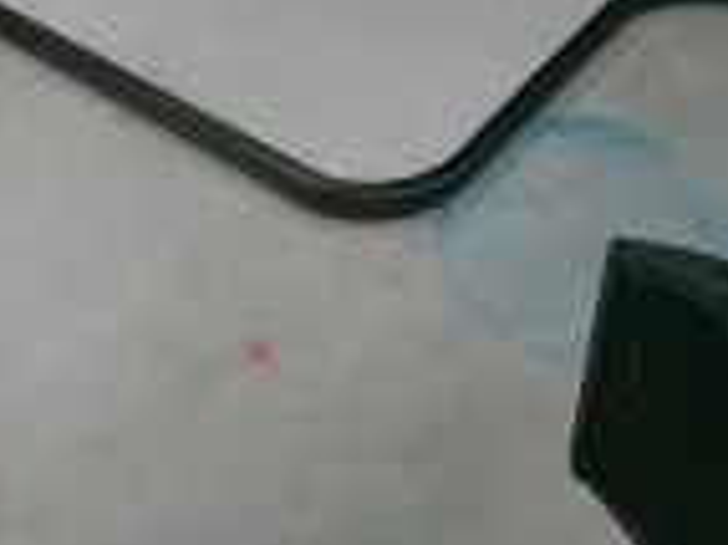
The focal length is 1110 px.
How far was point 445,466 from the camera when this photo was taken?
0.145 meters

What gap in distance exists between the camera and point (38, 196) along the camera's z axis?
0.171 m

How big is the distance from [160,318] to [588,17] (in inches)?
3.53

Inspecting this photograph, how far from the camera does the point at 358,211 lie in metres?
0.170

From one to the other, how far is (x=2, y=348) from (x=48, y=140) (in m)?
0.043

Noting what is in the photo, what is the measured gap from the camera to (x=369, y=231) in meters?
0.170

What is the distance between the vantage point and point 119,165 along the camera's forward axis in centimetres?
17.6

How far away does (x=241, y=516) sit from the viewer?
0.138 metres

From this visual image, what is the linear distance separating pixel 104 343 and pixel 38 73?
6.0 cm

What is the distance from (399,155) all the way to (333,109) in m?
0.014

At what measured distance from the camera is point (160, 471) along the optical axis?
14.2 centimetres

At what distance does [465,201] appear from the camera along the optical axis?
175mm

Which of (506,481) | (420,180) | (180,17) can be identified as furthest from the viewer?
(180,17)

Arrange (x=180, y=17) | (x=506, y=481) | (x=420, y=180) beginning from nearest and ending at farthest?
(x=506, y=481) < (x=420, y=180) < (x=180, y=17)

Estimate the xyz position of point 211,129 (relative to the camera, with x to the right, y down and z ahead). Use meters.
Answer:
(-0.025, -0.023, 0.177)

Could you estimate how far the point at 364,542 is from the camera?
137 mm

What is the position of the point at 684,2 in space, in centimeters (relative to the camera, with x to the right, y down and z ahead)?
(5.2, -4.5, 20.7)

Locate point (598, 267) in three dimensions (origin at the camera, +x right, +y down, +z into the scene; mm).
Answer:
(32, 0, 168)

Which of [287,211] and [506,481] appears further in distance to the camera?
[287,211]

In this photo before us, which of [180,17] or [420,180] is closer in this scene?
[420,180]

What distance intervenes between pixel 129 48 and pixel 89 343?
60 mm
